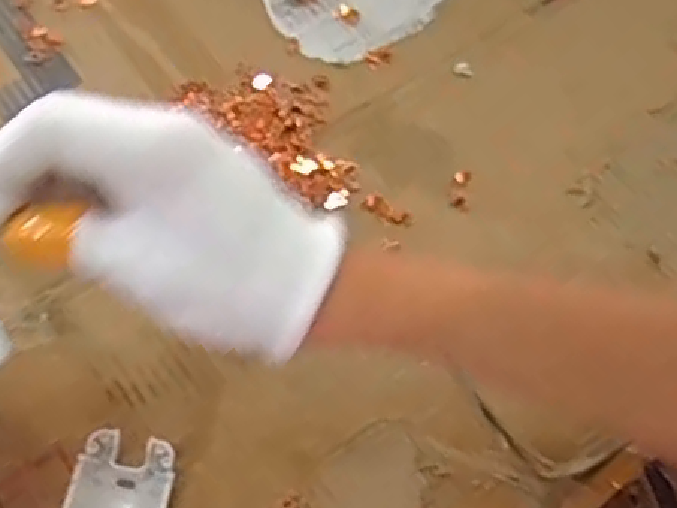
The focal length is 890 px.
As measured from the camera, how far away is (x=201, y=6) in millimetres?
555

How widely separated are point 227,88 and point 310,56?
5.8 cm

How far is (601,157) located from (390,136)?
122mm

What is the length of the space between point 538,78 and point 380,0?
0.366ft

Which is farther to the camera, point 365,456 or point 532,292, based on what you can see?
point 532,292

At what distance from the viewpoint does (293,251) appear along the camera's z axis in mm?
316

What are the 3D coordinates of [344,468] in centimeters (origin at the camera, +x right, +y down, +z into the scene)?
(0.3, 10.4, 43.3)

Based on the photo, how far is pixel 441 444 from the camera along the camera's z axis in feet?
1.447

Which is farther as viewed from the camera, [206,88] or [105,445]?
[206,88]

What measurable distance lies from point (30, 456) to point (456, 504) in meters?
0.205

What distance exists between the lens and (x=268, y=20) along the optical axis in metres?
0.559

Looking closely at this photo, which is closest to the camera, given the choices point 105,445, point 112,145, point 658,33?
point 112,145

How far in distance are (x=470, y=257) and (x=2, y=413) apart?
0.255 meters

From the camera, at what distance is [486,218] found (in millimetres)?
502

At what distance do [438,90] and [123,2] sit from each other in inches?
8.03

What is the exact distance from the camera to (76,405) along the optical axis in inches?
17.07

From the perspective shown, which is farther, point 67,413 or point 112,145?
point 67,413

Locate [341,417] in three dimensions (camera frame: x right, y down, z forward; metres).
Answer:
(0.001, 0.081, 0.444)

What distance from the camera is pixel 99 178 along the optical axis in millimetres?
297

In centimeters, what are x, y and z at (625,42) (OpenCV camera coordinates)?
(17.7, -13.1, 56.7)

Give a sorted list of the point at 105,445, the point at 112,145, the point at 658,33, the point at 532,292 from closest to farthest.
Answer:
the point at 112,145 → the point at 105,445 → the point at 532,292 → the point at 658,33

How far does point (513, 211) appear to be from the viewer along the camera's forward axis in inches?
19.96

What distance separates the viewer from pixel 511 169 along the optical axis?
51.8 centimetres
